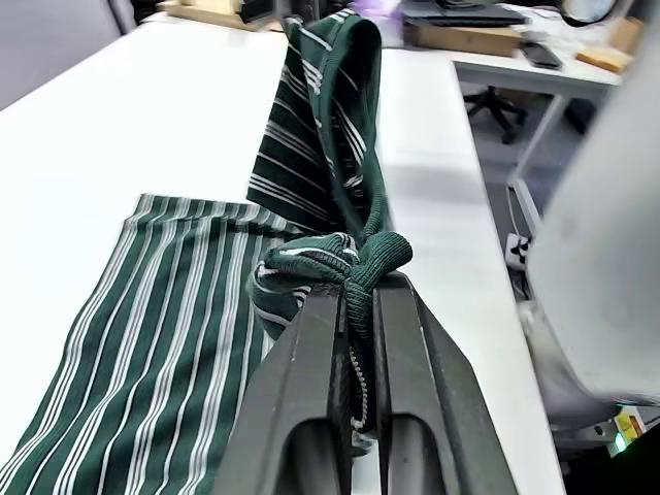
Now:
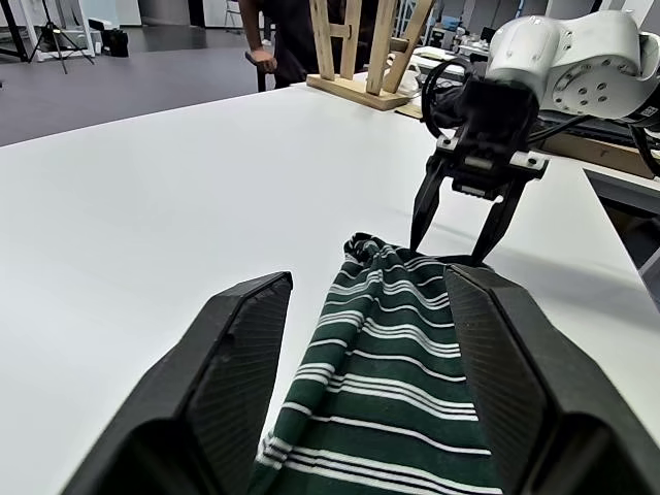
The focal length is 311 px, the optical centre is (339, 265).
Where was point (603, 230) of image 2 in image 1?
[456, 122]
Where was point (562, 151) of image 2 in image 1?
[434, 43]
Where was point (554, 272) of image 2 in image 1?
[411, 171]
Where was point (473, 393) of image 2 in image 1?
on the gripper
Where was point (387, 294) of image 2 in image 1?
moved
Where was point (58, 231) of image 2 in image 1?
out of view
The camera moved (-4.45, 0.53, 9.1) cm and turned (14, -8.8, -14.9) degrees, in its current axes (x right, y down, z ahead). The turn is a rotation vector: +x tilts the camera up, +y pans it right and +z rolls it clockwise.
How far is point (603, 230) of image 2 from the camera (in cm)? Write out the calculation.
In image 1: (456, 122)
Lens distortion: small
Corrected for the turn = (456, 122) rotated by (-14, 8.8, 14.9) degrees = (528, 238)
Shift in x = 528 − 603 = -75 px
Pixels from centre = 528 − 339 = 189 px
Depth = (focal length × move right − pixels from centre × move ahead) ÷ shift = (311 × (-4.45) − 189 × 9.1) ÷ (-75) = (-1383.95 − 1719.9) ÷ (-75) = -3103.85 ÷ (-75) = 41.4 cm
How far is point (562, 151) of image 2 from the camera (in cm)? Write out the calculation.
In image 1: (434, 43)
Lens distortion: small
Corrected for the turn = (434, 43) rotated by (-14, 8.8, 14.9) degrees = (516, 165)
Shift in x = 516 − 562 = -46 px
Pixels from centre = 516 − 339 = 177 px
Depth = (focal length × move right − pixels from centre × move ahead) ÷ shift = (311 × (-4.45) − 177 × 9.1) ÷ (-46) = (-1383.95 − 1610.7) ÷ (-46) = -2994.65 ÷ (-46) = 65.1 cm
